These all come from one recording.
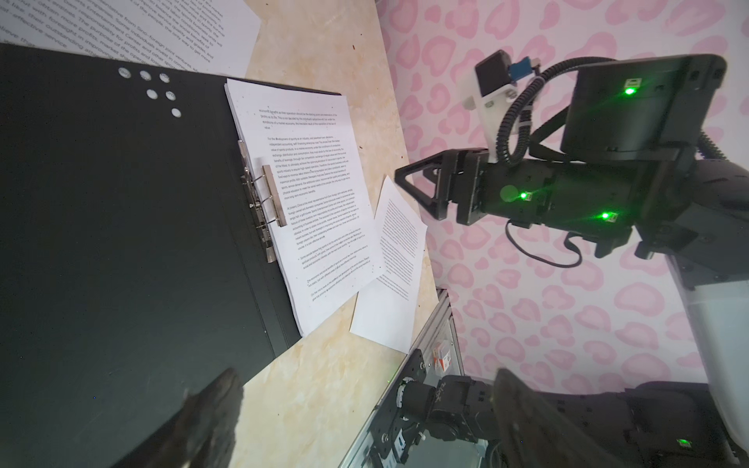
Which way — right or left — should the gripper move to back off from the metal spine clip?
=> right
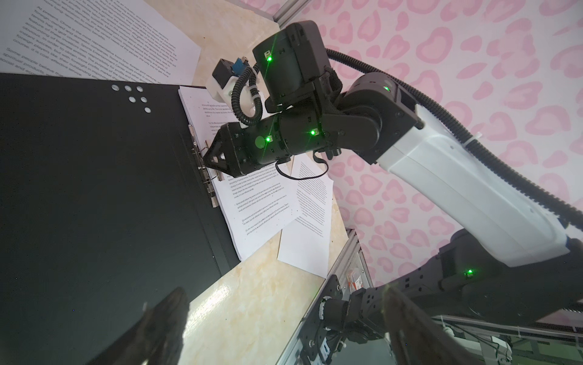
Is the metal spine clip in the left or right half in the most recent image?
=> left
